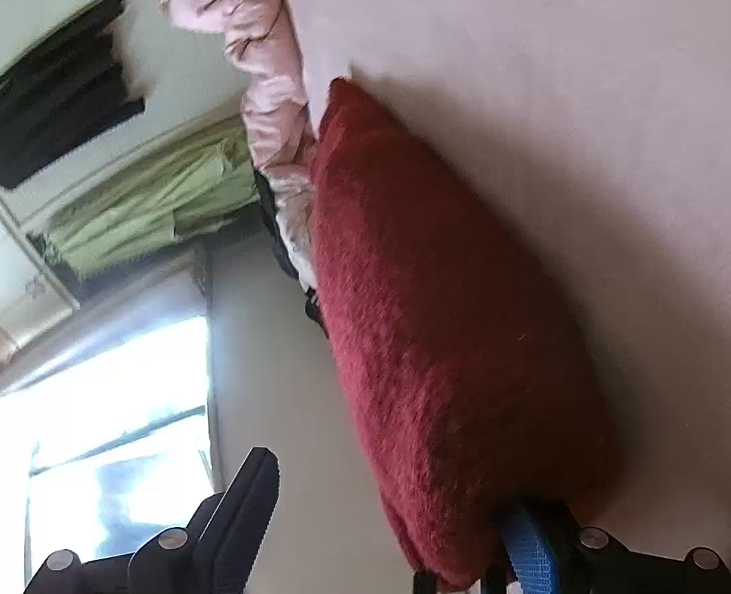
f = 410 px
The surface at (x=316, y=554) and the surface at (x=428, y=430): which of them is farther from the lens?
surface at (x=316, y=554)
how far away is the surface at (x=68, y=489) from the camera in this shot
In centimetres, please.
125.4
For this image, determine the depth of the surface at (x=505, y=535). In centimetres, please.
8.6
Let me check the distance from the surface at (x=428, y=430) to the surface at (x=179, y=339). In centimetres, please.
160.4
